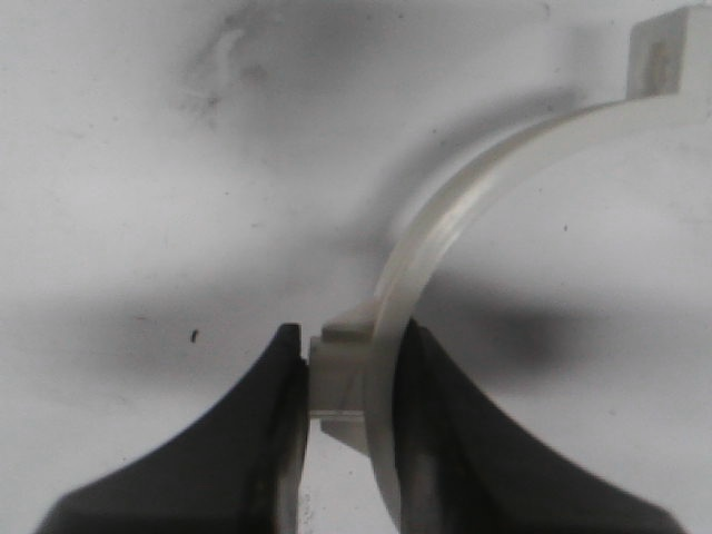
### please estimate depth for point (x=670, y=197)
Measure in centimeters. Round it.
The camera is 16 centimeters from point (x=670, y=197).

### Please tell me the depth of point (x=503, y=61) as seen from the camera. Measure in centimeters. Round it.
It's 14 centimeters away.

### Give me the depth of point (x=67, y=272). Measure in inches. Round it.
It's about 6 inches away.

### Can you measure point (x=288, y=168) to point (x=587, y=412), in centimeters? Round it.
About 12 centimeters apart.

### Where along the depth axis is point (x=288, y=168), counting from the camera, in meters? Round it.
Maybe 0.14 meters.

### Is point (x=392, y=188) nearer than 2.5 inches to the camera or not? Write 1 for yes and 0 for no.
0

